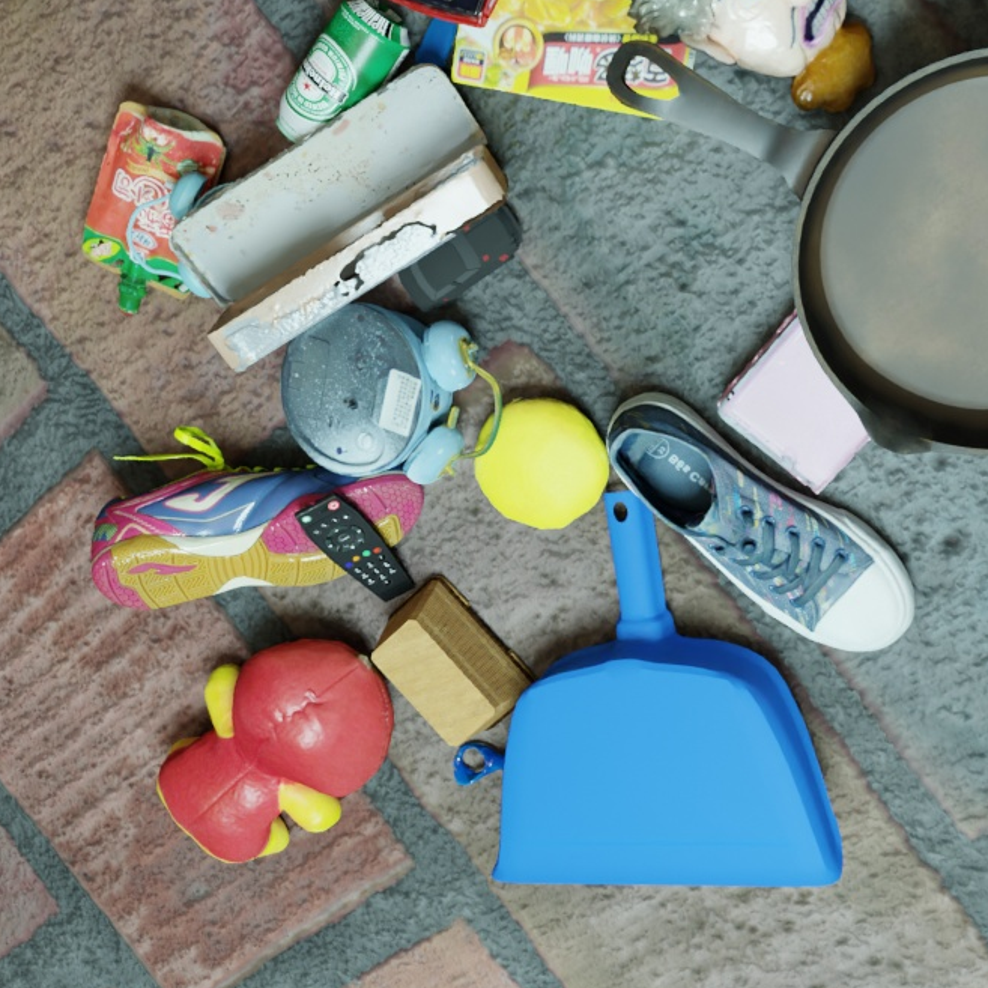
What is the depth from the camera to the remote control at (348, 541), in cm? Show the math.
Opposite edges: (314, 503), (404, 595)
Physical span across the line of sight ≈ 9.1 cm
Span in the image = √((404 − 314)² + (595 − 503)²) = 129 px
Focal length ≈ 1380 px
Depth = focal length × physical span / span in the image = 1380 × 9.1 / 129 = 97.3 cm
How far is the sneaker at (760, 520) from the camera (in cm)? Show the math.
Opposite edges: (607, 429), (907, 629)
Physical span across the line of sight ≈ 23.1 cm
Span in the image = √((907 − 607)² + (629 − 429)²) = 361 px
Depth = focal length × physical span / span in the image = 1380 × 23.1 / 361 = 88.3 cm
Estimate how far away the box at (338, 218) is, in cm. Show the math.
Opposite edges: (208, 338), (492, 154)
Physical span across the line of sight ≈ 21.8 cm
Span in the image = √((492 − 208)² + (338 − 154)²) = 338 px
Depth = focal length × physical span / span in the image = 1380 × 21.8 / 338 = 89.0 cm
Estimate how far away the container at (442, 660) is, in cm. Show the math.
Opposite edges: (397, 606), (500, 719)
Physical span across the line of sight ≈ 11.0 cm
Span in the image = √((500 − 397)² + (719 − 606)²) = 153 px
Depth = focal length × physical span / span in the image = 1380 × 11.0 / 153 = 99.2 cm
